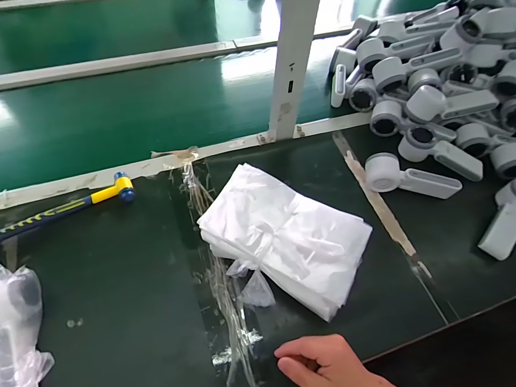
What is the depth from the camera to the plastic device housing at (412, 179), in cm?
55.2
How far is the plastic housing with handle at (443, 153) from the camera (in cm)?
58.8
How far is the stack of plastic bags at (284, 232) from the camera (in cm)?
47.2
